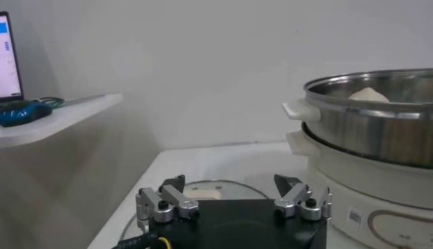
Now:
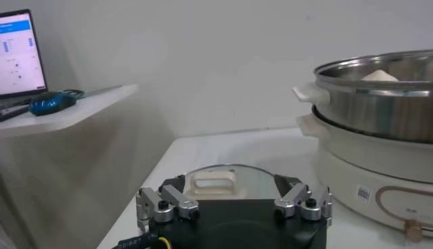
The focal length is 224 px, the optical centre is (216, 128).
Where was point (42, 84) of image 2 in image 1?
[18, 91]
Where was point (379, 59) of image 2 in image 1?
[368, 76]
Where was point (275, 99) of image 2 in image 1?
[264, 112]
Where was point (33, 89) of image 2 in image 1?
[7, 96]
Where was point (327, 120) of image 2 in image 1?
[318, 139]
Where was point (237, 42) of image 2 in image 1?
[226, 54]
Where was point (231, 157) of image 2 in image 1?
[218, 172]
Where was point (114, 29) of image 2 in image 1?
[99, 36]
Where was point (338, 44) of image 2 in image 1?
[327, 60]
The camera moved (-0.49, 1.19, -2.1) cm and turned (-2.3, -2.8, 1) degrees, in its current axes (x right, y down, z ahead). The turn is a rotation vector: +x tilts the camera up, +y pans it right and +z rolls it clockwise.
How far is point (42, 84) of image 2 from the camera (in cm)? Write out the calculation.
Same point in image 1: (18, 91)
Lens distortion: small
Corrected for the turn = (18, 91) rotated by (2.3, 2.8, -1) degrees = (35, 87)
Shift in x = 35 - 42 = -7 px, too small to triangulate
Depth ≈ 65.6 cm
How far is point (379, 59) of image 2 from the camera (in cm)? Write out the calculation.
Same point in image 1: (368, 76)
Lens distortion: small
Corrected for the turn = (368, 76) rotated by (2.3, 2.8, -1) degrees = (385, 62)
Shift in x = 385 - 379 = 6 px, too small to triangulate
Depth ≈ 45.9 cm
